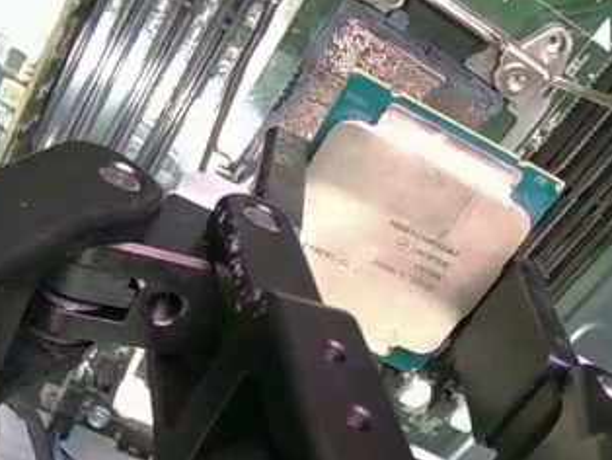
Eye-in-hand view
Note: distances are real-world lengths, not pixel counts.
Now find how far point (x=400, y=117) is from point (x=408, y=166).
9 millimeters
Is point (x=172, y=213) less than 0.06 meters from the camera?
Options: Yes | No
No
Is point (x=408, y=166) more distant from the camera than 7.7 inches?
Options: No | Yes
No
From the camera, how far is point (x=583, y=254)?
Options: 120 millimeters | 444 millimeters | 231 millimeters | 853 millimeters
231 millimeters
